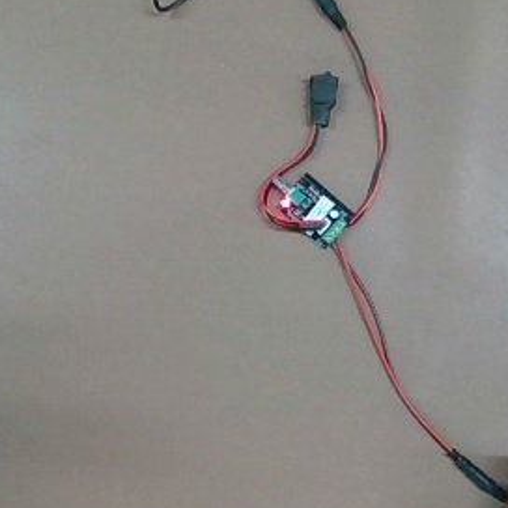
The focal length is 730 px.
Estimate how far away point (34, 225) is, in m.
0.552
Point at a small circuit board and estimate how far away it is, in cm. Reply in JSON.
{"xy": [310, 204], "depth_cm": 54.3}
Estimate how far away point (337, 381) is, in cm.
56.7
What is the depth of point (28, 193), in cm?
55.0
